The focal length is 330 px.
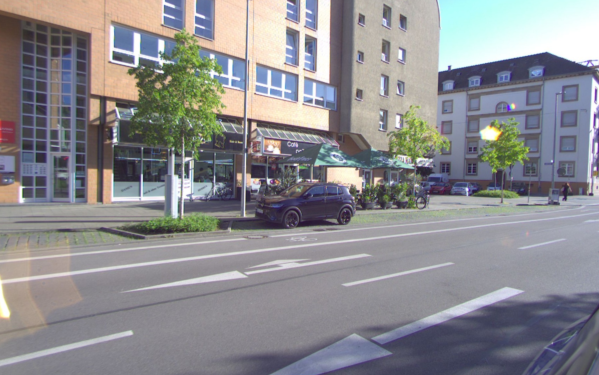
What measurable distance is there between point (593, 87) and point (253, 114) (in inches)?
1813

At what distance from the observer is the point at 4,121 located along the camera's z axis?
13.1 metres

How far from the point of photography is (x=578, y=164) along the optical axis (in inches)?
1700

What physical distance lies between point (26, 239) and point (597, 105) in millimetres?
57801

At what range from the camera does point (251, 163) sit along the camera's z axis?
995 inches

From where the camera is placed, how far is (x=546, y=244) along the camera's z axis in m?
8.74

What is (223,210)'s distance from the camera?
14392mm

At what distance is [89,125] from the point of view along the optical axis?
1460 centimetres

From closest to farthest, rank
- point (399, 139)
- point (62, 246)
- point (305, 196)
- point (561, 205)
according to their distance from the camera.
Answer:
point (62, 246), point (305, 196), point (399, 139), point (561, 205)

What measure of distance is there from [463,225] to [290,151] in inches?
436

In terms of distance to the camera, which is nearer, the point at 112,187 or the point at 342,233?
the point at 342,233

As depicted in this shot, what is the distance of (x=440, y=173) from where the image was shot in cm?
4831

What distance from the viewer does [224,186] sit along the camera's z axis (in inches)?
766

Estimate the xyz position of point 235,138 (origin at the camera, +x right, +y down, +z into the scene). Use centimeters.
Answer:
(-353, -264, 1815)

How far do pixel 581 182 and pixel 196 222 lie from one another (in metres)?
51.0

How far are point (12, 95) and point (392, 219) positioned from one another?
16844 millimetres

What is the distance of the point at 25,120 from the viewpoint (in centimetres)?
1502

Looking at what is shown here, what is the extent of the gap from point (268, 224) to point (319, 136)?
12633 mm

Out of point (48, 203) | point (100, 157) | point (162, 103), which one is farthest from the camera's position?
point (100, 157)

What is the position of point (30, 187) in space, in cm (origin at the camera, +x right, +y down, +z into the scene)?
(-1165, -1, 1395)

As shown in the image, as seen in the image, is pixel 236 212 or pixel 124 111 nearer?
pixel 236 212

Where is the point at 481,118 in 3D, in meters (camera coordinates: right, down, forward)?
(27.13, -9.92, 50.13)

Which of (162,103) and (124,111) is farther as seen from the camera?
(124,111)
